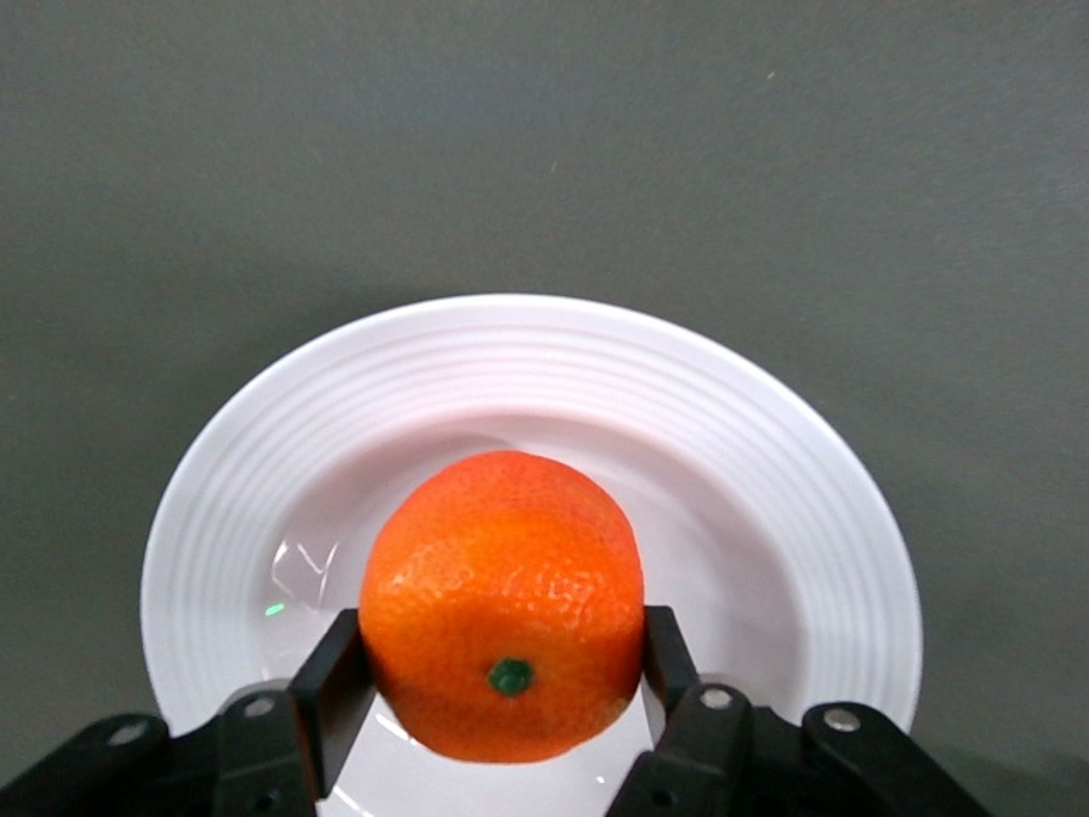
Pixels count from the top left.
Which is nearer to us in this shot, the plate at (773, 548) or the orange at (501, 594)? orange
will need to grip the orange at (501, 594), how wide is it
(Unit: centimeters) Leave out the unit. 5.9
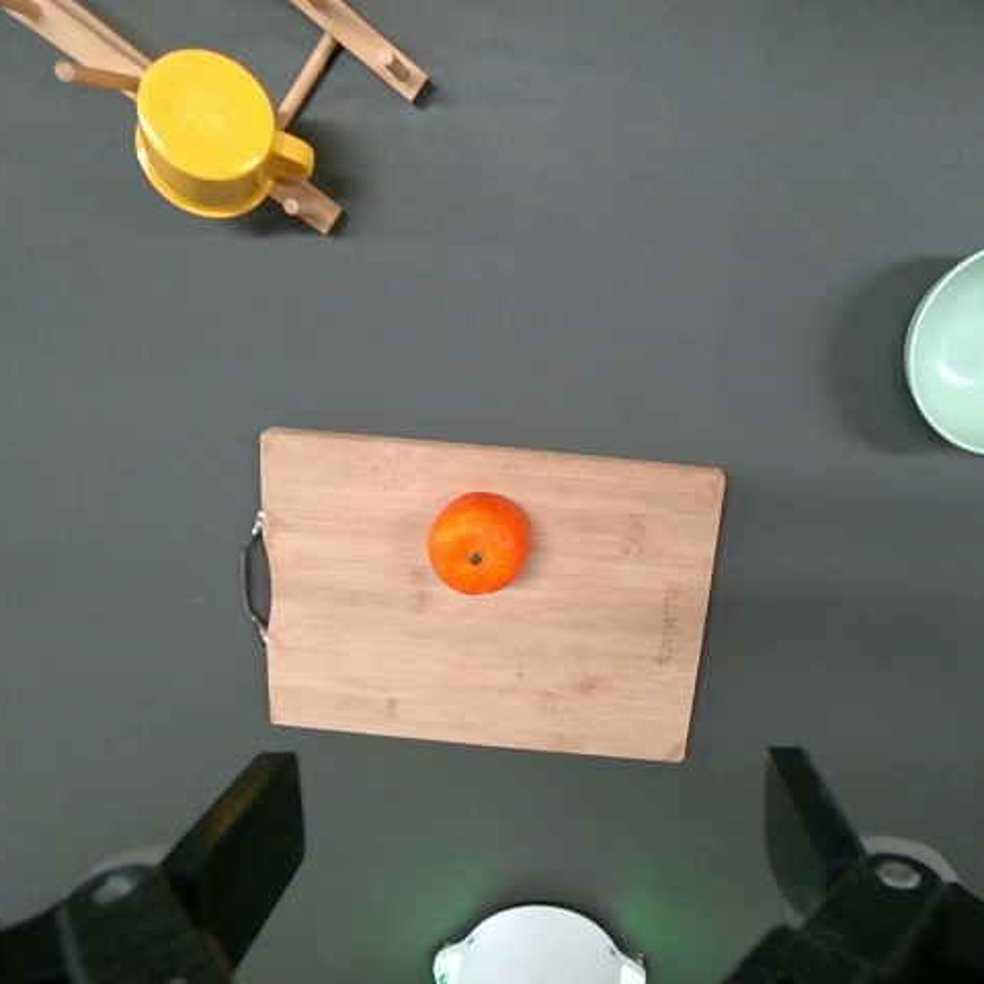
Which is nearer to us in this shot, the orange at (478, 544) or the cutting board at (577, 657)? orange
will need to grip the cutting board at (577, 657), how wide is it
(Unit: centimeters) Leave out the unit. 32.5
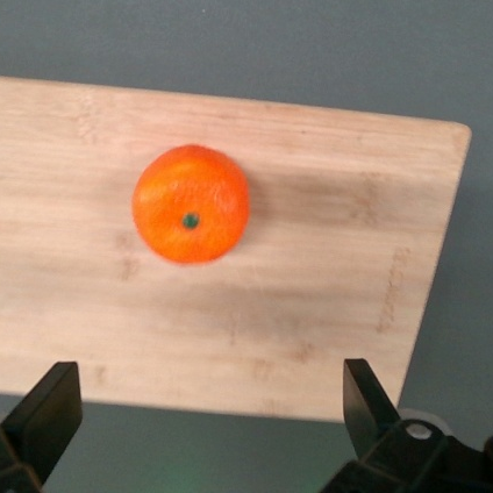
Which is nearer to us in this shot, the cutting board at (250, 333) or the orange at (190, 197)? orange
